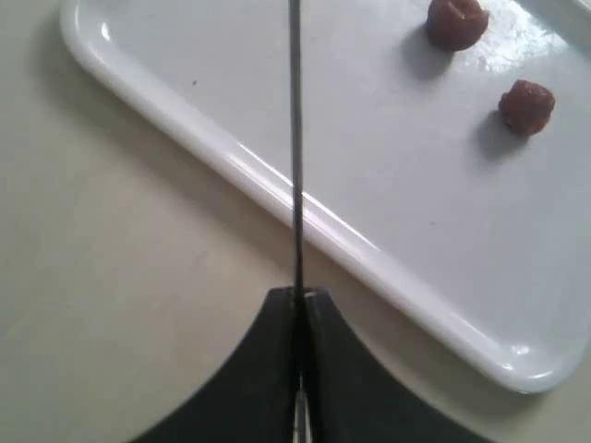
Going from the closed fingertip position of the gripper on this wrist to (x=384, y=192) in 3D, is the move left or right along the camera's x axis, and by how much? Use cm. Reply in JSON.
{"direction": "right", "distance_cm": 3.9}

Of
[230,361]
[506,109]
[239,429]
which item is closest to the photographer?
[239,429]

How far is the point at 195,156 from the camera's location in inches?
7.46

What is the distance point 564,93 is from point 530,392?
14.8 cm

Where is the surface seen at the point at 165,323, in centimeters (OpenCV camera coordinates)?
(-4.8, 4.6, 17.2)

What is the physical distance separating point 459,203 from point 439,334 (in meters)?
0.060

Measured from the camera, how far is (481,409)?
0.189m

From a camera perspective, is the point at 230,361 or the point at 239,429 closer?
the point at 239,429

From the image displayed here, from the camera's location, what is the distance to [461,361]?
19.2 centimetres

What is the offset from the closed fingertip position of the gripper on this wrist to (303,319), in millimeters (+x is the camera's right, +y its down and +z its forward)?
(0, -5, -18)

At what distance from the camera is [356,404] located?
0.067 m

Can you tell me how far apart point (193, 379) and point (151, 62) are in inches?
5.09

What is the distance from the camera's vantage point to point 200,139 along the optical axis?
18.5 cm

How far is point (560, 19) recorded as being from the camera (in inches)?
9.73

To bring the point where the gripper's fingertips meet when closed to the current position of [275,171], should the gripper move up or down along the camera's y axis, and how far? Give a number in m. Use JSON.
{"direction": "up", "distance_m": 0.045}

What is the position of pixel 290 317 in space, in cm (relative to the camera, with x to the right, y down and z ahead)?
(-0.1, 2.5, 9.7)

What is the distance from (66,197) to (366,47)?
0.147 meters

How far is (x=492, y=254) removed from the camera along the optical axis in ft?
0.677

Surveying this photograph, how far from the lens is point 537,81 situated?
23.5cm

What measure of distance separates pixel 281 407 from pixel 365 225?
0.135 meters

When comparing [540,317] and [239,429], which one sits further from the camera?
[540,317]

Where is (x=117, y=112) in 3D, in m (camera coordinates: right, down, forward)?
(-0.072, -0.036, 0.187)

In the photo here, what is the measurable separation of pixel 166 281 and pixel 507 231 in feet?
0.500

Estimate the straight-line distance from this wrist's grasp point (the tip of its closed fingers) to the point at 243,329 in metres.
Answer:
0.064

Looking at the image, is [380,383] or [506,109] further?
[506,109]

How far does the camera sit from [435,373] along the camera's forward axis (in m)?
0.189

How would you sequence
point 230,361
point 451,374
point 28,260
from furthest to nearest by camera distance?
1. point 451,374
2. point 28,260
3. point 230,361
